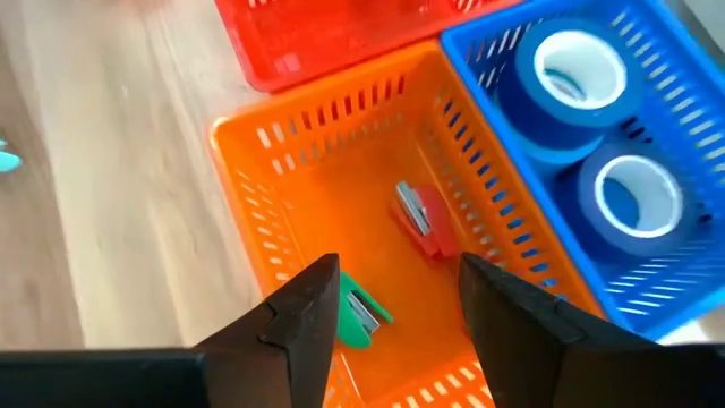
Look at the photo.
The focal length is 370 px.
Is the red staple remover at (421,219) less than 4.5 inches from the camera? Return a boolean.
False

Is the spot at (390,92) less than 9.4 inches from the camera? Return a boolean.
True

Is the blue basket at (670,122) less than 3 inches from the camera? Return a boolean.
False

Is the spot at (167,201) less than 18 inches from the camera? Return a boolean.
True

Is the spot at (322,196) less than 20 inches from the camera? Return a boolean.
True

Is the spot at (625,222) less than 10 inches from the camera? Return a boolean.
True

